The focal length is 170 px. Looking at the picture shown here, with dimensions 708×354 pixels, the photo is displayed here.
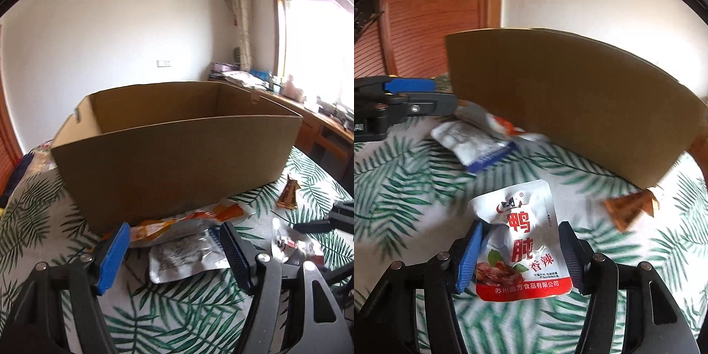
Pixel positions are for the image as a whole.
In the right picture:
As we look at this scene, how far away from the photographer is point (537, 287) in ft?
0.288

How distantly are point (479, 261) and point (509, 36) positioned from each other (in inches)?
7.28

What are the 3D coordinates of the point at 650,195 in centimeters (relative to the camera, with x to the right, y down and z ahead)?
(10.7, 1.5, 12.2)

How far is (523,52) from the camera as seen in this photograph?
0.401 feet

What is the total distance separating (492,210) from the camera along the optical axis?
0.368 ft

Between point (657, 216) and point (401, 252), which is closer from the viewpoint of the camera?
point (401, 252)

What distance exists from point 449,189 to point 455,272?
92mm

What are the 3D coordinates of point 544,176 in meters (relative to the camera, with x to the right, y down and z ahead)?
(0.013, -0.001, 0.159)

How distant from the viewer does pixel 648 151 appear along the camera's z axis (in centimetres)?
12.8

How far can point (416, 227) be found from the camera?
0.112 metres

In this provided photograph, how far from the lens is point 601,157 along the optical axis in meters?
0.166

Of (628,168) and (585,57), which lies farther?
(628,168)

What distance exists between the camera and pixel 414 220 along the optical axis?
115 millimetres

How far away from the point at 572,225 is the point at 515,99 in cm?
14.0

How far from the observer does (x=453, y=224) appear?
120 mm

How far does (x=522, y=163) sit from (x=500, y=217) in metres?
0.071

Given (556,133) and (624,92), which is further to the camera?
(556,133)
